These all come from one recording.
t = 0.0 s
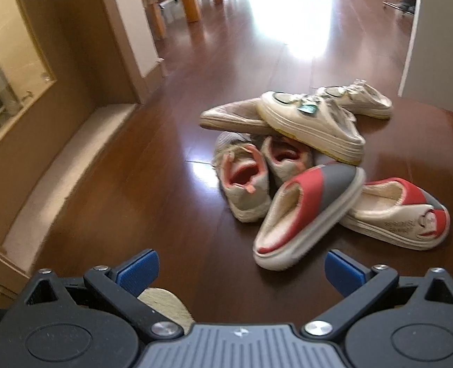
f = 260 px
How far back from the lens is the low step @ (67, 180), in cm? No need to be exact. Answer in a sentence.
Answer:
The depth is 69 cm.
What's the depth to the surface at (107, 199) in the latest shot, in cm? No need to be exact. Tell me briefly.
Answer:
62 cm.
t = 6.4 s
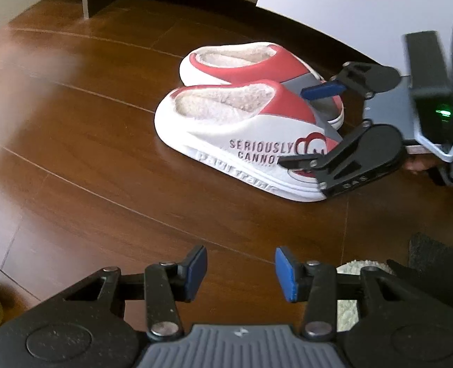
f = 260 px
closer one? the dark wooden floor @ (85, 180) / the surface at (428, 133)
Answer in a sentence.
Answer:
The nearer one is the surface at (428, 133).
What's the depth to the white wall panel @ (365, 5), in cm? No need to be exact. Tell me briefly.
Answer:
31 cm or so.
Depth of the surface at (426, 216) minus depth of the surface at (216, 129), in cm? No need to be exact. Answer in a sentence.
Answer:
It's 9 cm farther away.
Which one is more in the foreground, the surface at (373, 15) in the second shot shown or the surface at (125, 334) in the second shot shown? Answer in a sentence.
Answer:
Pretty sure it's the surface at (125, 334) in the second shot shown.
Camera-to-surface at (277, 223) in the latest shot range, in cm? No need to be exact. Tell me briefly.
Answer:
30 cm, roughly.
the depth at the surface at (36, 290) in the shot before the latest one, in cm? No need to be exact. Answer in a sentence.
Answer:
I'd say 7 cm.
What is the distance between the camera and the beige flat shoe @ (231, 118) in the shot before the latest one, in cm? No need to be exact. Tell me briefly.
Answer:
52 cm or so.
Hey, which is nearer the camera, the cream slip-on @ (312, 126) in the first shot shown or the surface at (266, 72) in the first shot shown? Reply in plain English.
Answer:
The cream slip-on @ (312, 126) in the first shot shown, I think.
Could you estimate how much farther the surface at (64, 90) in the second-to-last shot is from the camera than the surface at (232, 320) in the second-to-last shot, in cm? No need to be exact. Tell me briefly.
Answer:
34 cm farther.
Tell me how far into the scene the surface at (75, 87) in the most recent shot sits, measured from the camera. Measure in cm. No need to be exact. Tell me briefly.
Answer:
Roughly 34 cm from the viewpoint.
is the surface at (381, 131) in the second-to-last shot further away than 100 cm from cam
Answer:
No
